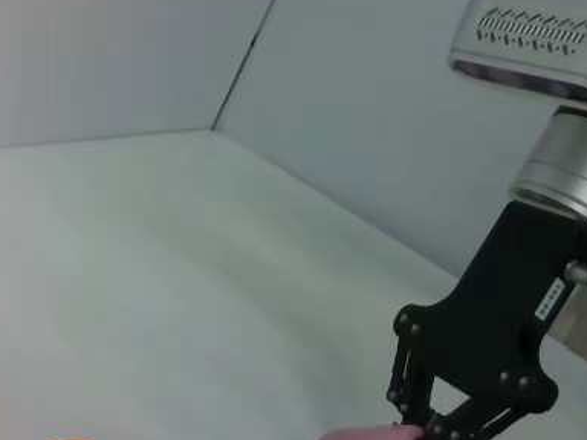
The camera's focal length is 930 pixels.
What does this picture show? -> A black robotic gripper reaches over a plain pale surface with pale walls behind it, and part of a pink object shows at the bottom edge.
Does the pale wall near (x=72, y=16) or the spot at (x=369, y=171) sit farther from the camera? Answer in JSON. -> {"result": "spot at (x=369, y=171)"}
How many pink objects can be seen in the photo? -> There is one pink object.
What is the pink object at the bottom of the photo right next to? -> It is next to the tip of the black gripper.
